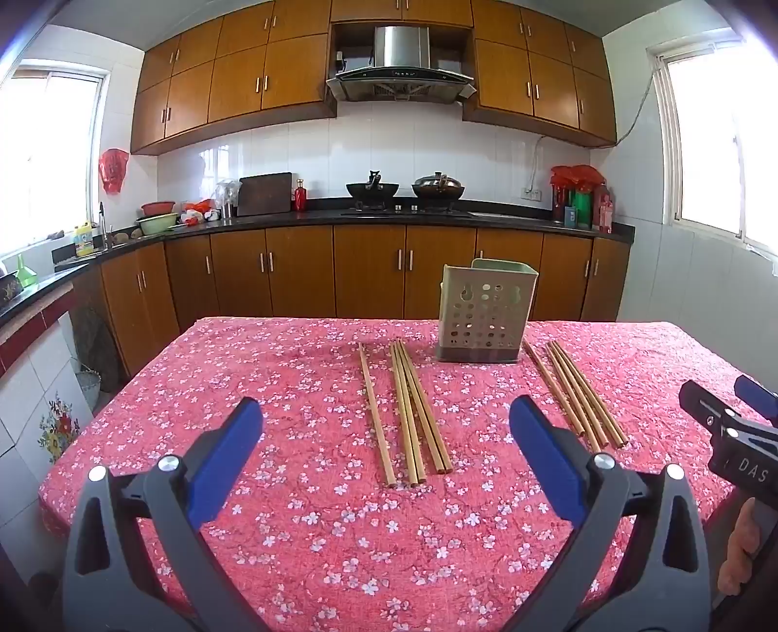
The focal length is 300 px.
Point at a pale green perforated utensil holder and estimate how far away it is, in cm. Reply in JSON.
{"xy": [483, 313], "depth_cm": 39.2}
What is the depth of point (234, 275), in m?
1.543
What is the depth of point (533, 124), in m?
1.505
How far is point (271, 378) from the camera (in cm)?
36.9
